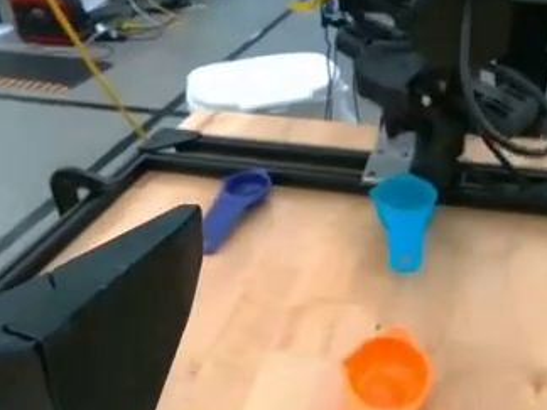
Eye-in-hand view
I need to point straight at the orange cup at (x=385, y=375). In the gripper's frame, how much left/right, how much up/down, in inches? 0.8 right and 9.5 down
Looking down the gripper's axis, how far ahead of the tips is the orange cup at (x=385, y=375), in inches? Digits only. 8.6
